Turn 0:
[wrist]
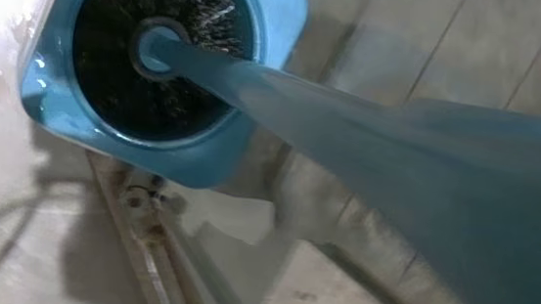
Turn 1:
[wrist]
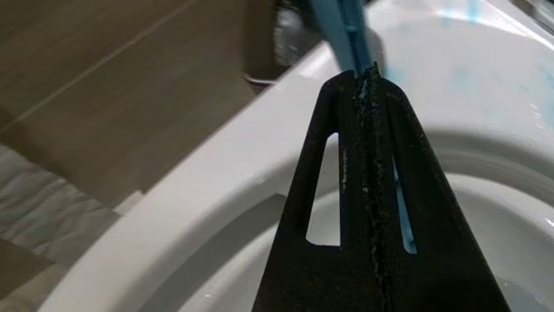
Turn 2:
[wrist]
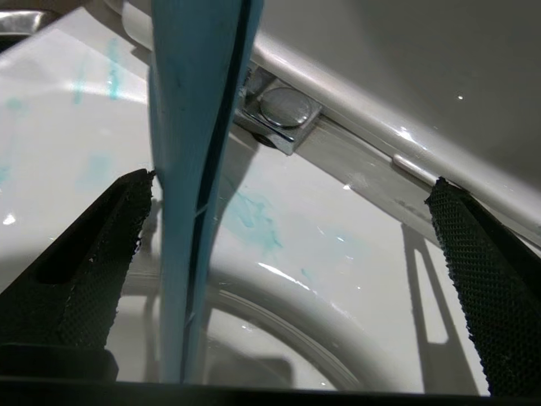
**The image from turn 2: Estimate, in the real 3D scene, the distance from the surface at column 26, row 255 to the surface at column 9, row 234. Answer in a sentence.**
The distance separating the surface at column 26, row 255 and the surface at column 9, row 234 is roughly 0.010 metres.

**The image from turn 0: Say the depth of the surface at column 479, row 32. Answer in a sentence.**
From where the picture was taken, the surface at column 479, row 32 is about 0.498 metres away.

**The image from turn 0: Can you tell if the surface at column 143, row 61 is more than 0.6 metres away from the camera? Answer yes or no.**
no

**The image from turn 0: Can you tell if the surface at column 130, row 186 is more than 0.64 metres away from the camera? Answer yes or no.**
no

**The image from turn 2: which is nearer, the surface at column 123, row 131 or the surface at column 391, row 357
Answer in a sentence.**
Between the surface at column 123, row 131 and the surface at column 391, row 357, the one that comes first in depth is the surface at column 391, row 357.

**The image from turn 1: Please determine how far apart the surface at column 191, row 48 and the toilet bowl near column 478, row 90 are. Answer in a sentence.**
The toilet bowl near column 478, row 90 lies at a distance from the surface at column 191, row 48 of about 0.472 metres.

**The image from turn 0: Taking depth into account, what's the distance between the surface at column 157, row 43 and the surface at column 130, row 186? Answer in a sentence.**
Measured point to point, the surface at column 157, row 43 and the surface at column 130, row 186 are 0.151 metres apart.

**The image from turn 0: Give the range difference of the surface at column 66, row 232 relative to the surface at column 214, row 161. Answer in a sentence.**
With the surface at column 214, row 161 set to zero depth, the surface at column 66, row 232 sits at 0.159 metres.

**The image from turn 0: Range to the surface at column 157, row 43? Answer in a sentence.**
In camera coordinates, the surface at column 157, row 43 has a depth of 0.260 metres.

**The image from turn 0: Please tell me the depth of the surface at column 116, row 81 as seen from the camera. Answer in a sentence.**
The surface at column 116, row 81 is at a depth of 0.258 metres.

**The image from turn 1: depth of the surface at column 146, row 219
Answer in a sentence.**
As far as I can tell, the surface at column 146, row 219 is 0.338 metres from the camera.

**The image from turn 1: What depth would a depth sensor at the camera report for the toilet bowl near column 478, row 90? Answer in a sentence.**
The camera sees the toilet bowl near column 478, row 90 at a depth of 0.292 metres.

